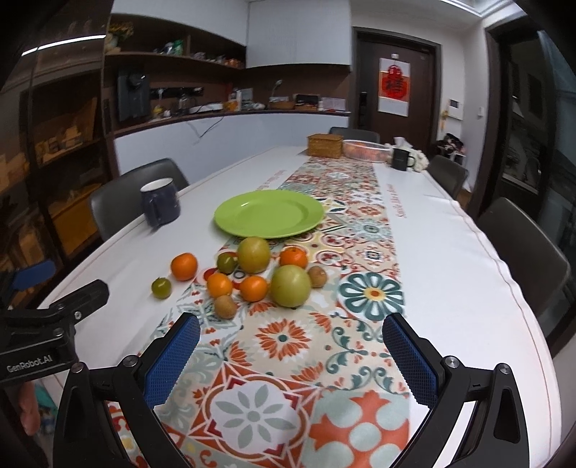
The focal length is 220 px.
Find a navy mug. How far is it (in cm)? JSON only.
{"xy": [161, 205], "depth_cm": 40.9}
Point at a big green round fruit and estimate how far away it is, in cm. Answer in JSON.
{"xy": [291, 286], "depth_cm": 24.4}
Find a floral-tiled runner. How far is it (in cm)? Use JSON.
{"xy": [274, 387], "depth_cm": 17.8}
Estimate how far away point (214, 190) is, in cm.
61.2
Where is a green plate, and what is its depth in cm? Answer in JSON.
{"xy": [261, 213], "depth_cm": 46.2}
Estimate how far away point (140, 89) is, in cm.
93.9
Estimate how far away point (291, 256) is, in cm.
29.5
